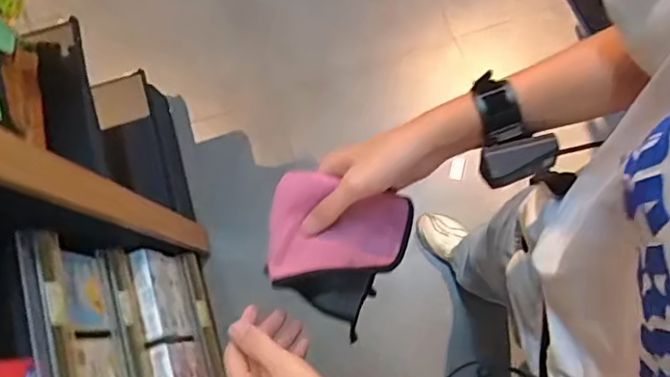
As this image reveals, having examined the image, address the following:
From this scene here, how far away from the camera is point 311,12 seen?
1.913 metres

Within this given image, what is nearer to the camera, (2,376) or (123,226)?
(2,376)

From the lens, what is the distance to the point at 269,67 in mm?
1982

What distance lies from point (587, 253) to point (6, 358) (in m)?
0.817

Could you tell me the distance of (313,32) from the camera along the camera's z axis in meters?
1.943

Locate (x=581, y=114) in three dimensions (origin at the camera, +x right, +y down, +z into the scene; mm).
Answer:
(222, -67, 486)

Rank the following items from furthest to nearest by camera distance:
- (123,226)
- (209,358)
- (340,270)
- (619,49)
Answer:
(209,358)
(123,226)
(340,270)
(619,49)

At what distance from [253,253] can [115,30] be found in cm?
82.9

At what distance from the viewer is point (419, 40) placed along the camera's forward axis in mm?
1992

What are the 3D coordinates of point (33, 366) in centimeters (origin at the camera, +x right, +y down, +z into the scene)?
(-43.6, 25.8, 92.6)

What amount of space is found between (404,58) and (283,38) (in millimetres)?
436

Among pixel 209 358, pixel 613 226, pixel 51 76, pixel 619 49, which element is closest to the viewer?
pixel 613 226

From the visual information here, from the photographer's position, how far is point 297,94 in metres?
2.050

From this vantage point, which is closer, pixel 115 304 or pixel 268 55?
pixel 115 304

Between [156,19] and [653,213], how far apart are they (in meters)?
1.799

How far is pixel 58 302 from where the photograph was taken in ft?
3.300

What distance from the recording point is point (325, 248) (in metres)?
0.524

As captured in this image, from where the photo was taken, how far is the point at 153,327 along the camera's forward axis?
1.300 m

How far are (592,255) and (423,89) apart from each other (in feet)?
5.662

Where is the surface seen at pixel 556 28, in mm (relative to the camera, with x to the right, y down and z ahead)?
(698, -504, 1687)

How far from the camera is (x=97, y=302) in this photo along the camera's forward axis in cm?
117.0

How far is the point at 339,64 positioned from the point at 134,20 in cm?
66.8

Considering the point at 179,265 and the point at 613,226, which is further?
the point at 179,265
